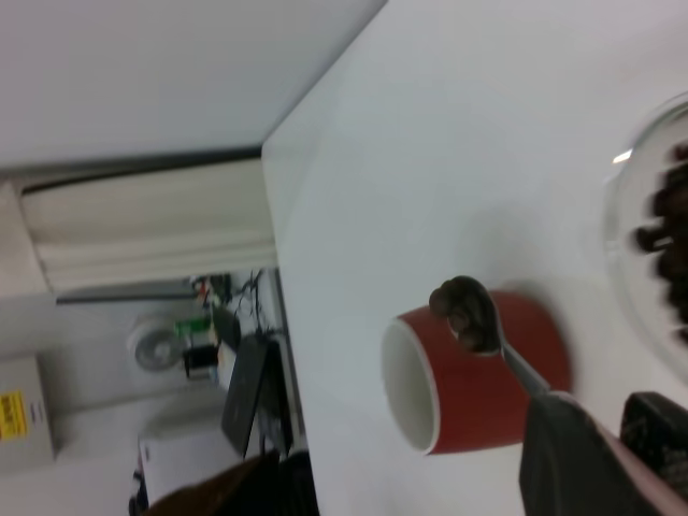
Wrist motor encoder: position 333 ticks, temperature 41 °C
Give an estimate of the distance between the surface at (532,445) and the red cup located at (472,376). A rough figure will do.

23 centimetres

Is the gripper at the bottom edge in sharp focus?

No, it's blurry.

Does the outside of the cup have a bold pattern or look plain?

It looks plain.

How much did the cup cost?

Can't tell from the photo.

In this image, which is closer: the surface at (532,445) or the surface at (456,461)?

the surface at (532,445)

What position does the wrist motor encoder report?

The wrist motor encoder reports a position of 333 ticks.

